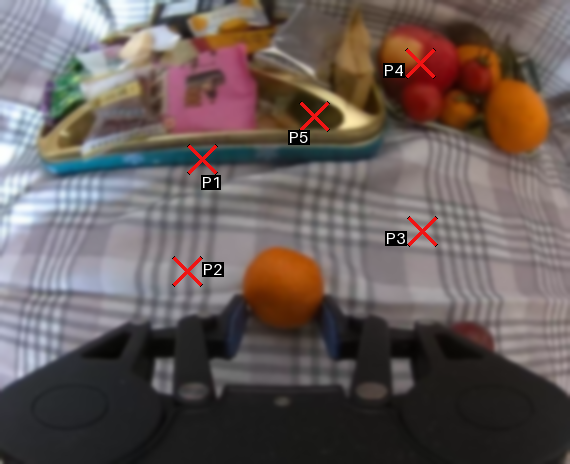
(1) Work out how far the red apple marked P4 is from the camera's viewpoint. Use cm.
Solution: 19.9
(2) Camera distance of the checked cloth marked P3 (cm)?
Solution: 19.5
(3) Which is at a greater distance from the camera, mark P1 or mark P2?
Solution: mark P1
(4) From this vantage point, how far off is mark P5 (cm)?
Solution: 19.8
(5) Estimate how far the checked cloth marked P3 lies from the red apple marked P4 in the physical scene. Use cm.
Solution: 13.7
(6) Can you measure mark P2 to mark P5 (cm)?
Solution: 13.3
